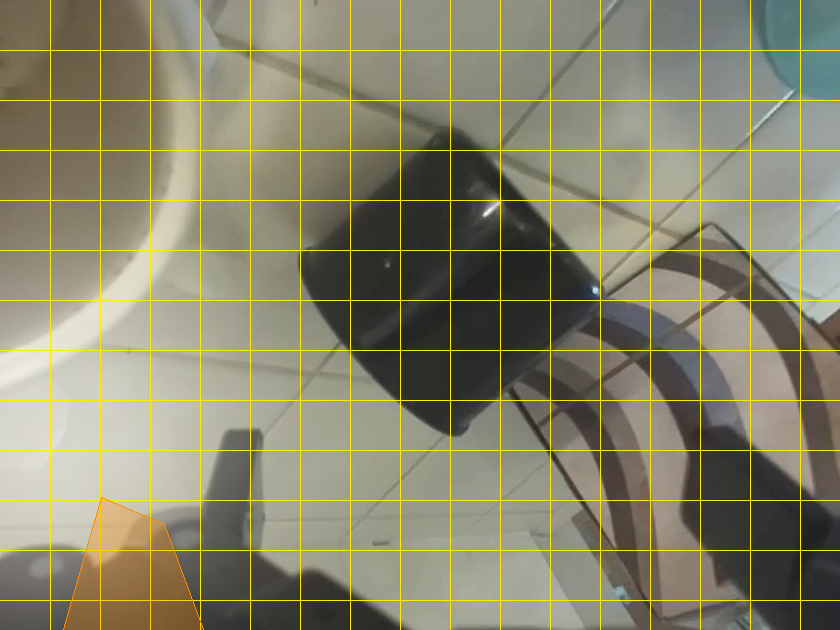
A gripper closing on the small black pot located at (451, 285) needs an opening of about 61mm.
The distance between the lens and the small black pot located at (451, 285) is 207mm.
